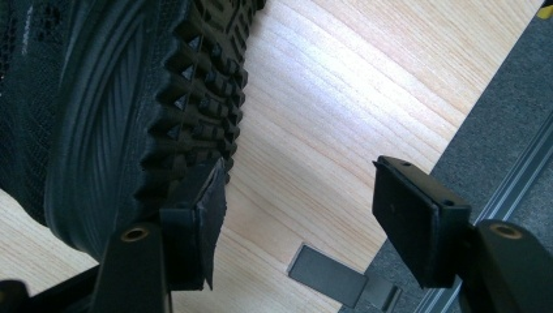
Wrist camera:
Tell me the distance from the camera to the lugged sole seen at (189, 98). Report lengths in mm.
92
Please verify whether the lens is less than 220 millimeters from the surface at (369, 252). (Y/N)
Y
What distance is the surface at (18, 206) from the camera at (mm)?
153
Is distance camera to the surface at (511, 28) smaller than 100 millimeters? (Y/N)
N
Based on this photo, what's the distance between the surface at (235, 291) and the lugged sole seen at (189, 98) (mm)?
120
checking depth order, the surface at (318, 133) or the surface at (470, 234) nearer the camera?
surface at (470, 234)
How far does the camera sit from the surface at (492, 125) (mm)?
838
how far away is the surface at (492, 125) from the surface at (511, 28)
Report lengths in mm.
817
